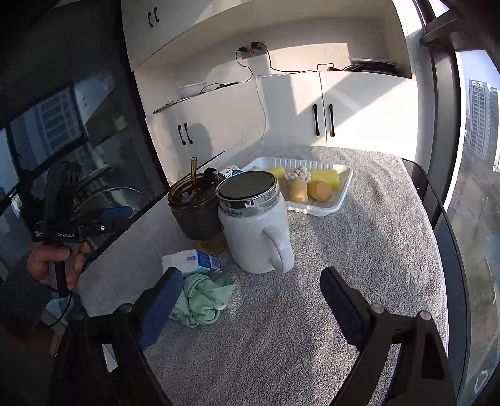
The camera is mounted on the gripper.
1. how far is the white lidded mug at (256, 226) from the crumpled green cloth at (201, 298) in real life
[centimetres] Round it.
10 centimetres.
2. How long would the white lidded mug at (256, 226) be if I held it up to a ruler in centimetres? Round it.
14 centimetres.
3. Hey, how wide's the white lidded mug at (256, 226) in centimetres? Round it.
8 centimetres.
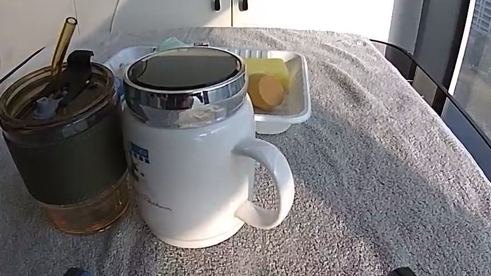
4. how far is the white tray at (296, 109) from the white mug at (194, 168) in real life
[centimetres] Round it.
19 centimetres.
5. How long would the white mug at (194, 168) be if I held it up to a ruler in centimetres? Round it.
14 centimetres.
6. Hey, how wide's the white mug at (194, 168) in centimetres? Round it.
8 centimetres.
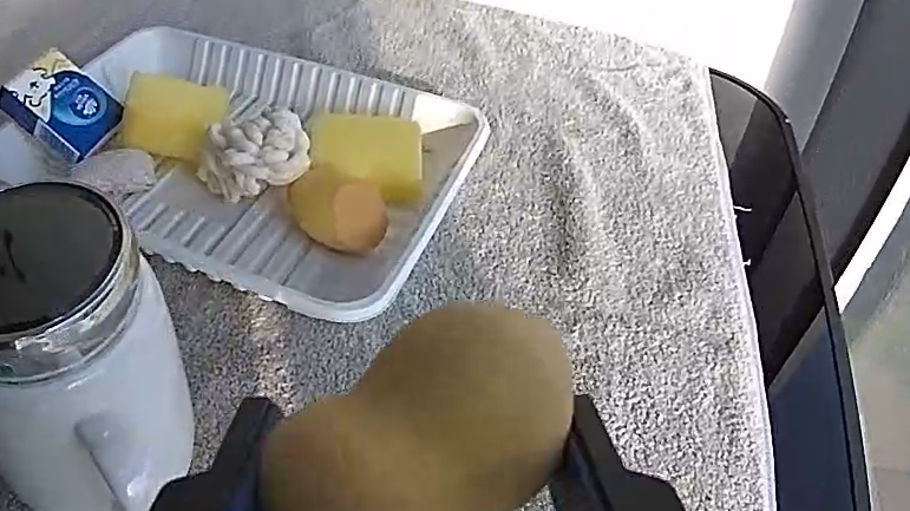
7. how far is the small blue-and-white carton at (60, 104) from the orange egg-shaped sponge at (341, 210) in real life
[centimetres] Round it.
20 centimetres.
8. How long would the orange egg-shaped sponge at (341, 210) be if I held it up to a ruler in centimetres? Round it.
6 centimetres.
9. Hey, how wide's the orange egg-shaped sponge at (341, 210) in centimetres? Round it.
4 centimetres.
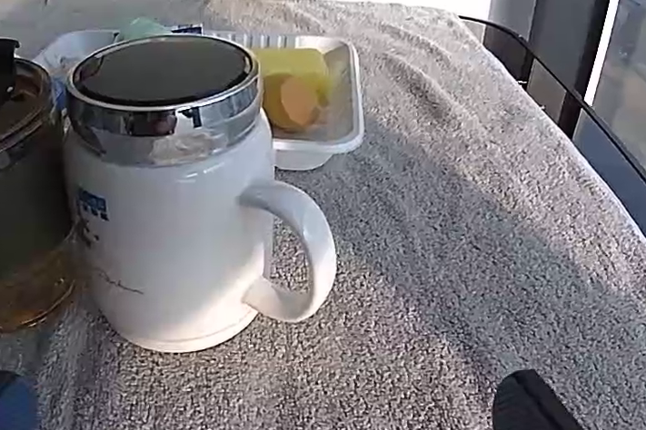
10. How long would the mug at (170, 213) be if I held it up to a ruler in centimetres? Round it.
14 centimetres.
11. Hey, how wide's the mug at (170, 213) in centimetres? Round it.
8 centimetres.
